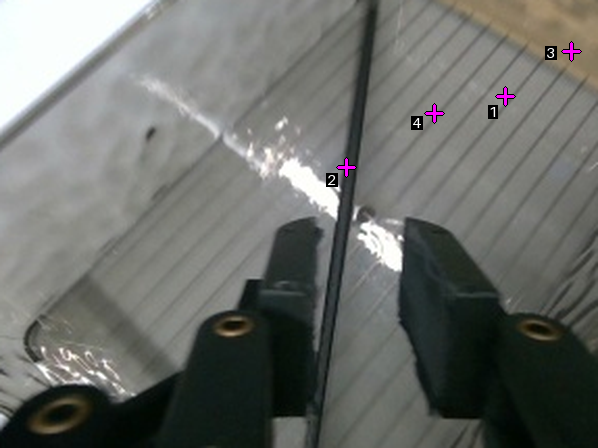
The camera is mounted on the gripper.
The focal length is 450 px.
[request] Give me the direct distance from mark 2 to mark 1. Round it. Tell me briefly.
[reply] roughly 0.08 metres
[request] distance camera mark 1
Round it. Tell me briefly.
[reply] I'd say 0.20 metres.
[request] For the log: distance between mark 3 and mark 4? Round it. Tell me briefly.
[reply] Straight line: 0.07 metres.
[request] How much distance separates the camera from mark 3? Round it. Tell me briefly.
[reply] About 0.20 metres from the camera.
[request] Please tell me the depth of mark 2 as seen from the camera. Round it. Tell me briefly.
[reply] The depth is 0.19 metres.
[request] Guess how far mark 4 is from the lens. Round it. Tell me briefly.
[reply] Roughly 0.20 metres from the viewpoint.
